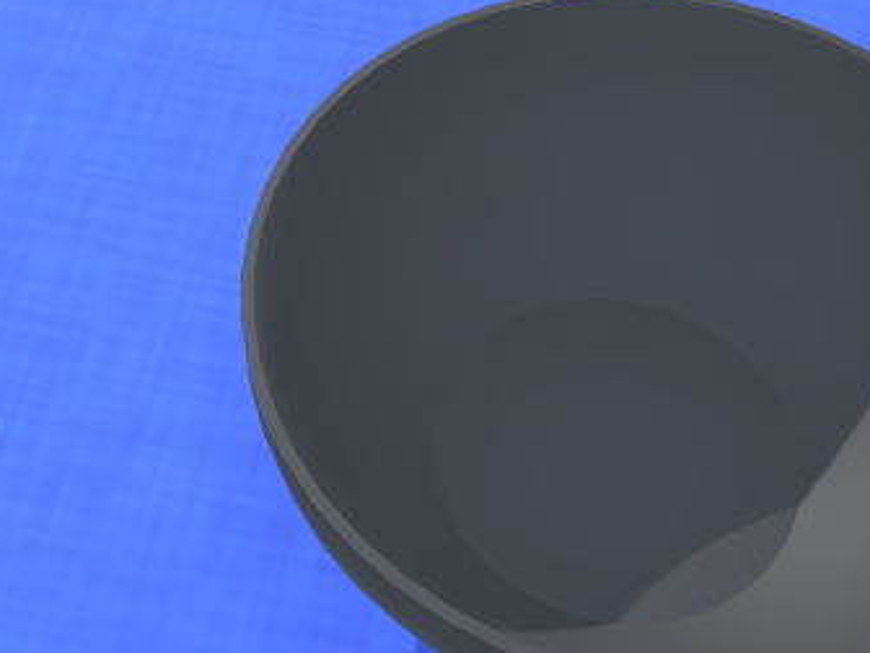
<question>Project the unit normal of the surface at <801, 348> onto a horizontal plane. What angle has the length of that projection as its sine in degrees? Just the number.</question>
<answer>37</answer>
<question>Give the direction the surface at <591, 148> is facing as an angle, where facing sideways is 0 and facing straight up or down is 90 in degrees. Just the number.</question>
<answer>37</answer>
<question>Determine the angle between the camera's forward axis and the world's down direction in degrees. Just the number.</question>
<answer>33</answer>
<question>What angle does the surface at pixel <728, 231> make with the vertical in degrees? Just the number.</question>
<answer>46</answer>
